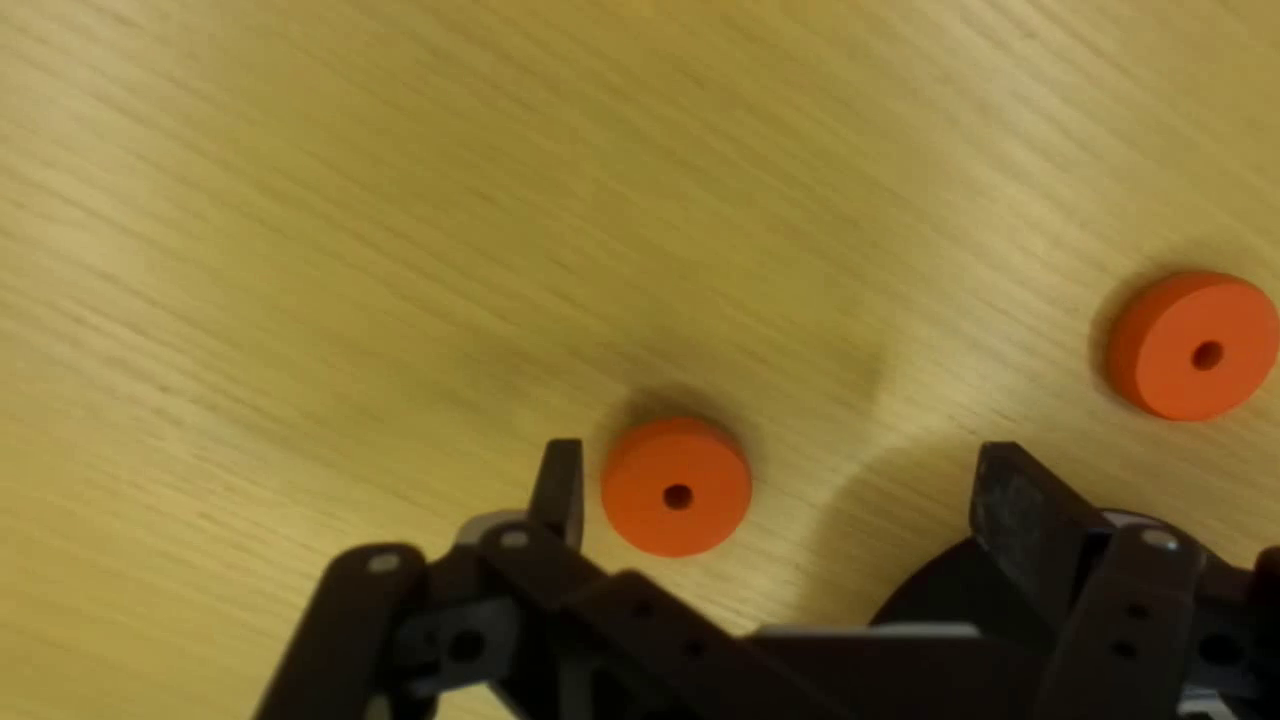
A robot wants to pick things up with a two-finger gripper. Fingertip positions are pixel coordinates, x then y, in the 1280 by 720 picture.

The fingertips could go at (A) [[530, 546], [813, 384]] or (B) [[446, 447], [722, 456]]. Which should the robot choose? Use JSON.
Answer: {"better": "A", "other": "finger_hits_object"}

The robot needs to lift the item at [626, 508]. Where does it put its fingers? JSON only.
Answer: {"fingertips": [[557, 500], [789, 457]]}

